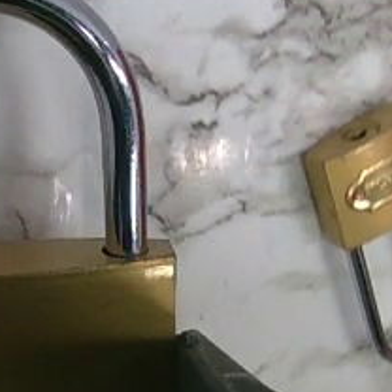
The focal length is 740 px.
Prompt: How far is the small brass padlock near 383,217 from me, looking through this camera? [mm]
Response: ~194mm

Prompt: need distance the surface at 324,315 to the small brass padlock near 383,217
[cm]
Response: ~3.4cm

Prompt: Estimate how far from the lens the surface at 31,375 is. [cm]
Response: ~13.0cm

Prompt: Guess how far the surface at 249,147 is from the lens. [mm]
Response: ~182mm

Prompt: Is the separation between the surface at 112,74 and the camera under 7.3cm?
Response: no

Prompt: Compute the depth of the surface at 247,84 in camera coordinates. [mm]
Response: ~177mm

